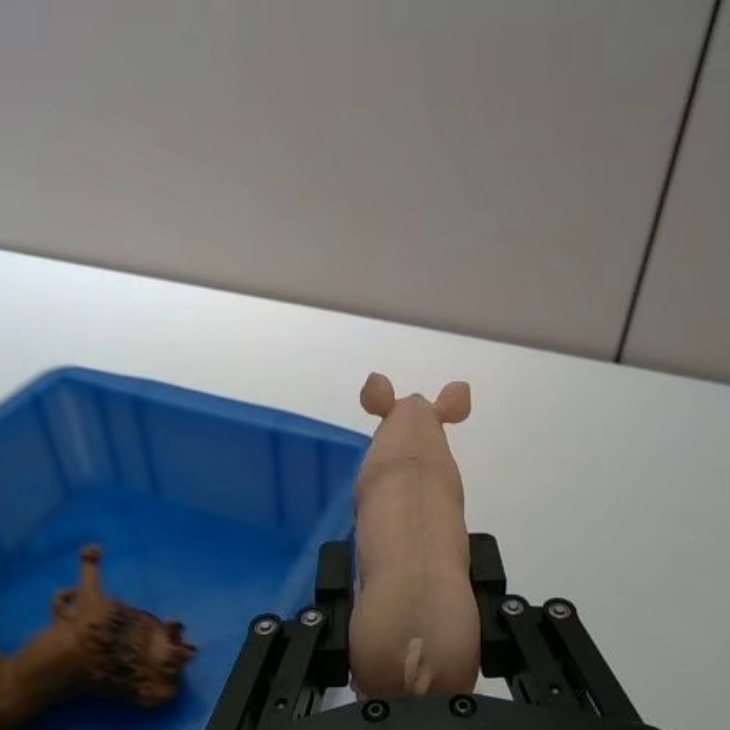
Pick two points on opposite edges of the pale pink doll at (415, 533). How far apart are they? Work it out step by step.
True size ≈ 2.7 cm
Opposite edges: (356, 536), (467, 532)
Apparent size = √((467 − 356)² + (536 − 532)²) = 111 px
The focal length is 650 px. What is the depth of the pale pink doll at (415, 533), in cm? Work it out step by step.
Distance = focal length × true size / apparent size = 650 × 2.7 / 111 = 15.8 cm
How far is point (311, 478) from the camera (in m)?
0.309
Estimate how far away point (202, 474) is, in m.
0.332
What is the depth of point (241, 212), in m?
0.533
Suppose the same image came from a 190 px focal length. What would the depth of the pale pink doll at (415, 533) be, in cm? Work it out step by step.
Distance = focal length × true size / apparent size = 190 × 2.7 / 111 = 4.6 cm
